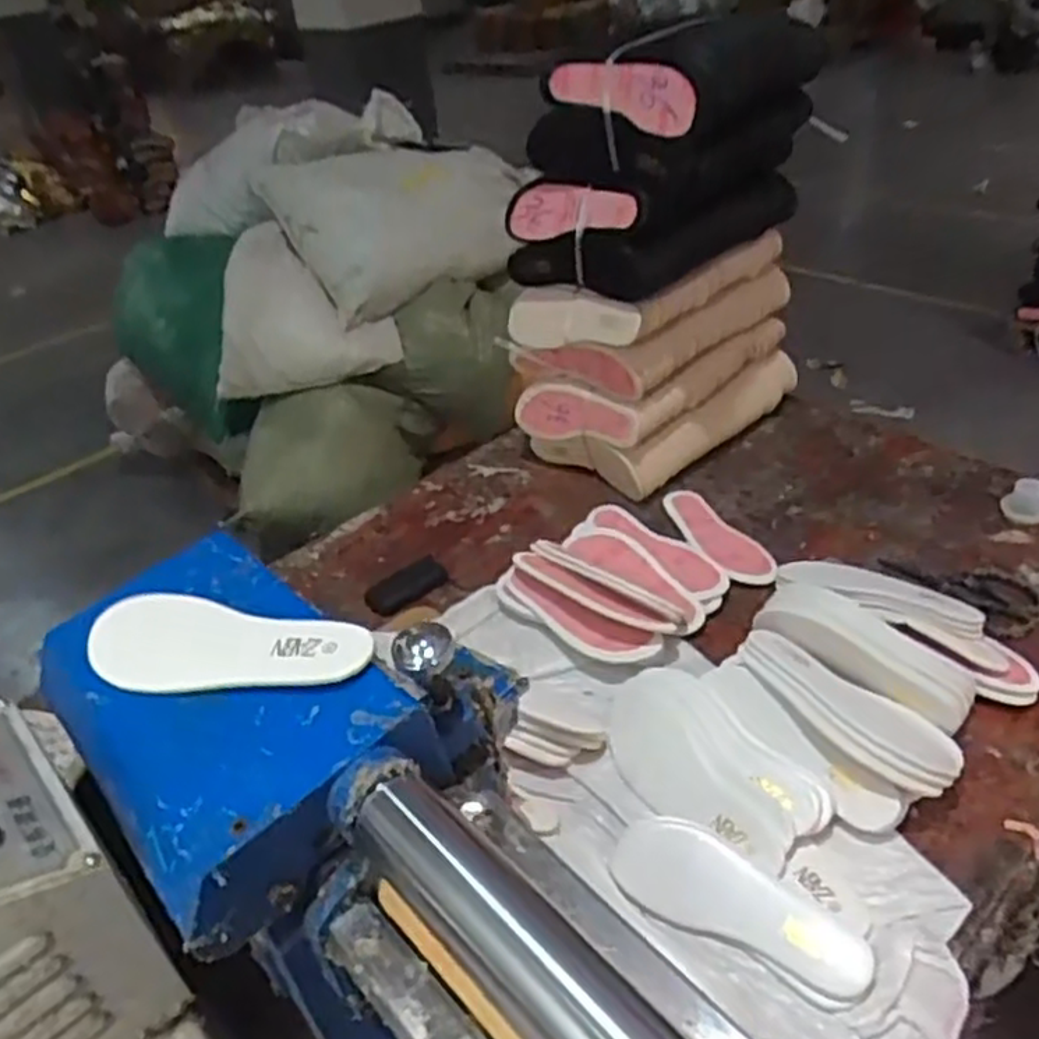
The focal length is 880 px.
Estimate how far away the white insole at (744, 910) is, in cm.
74.7
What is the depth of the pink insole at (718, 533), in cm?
116.2
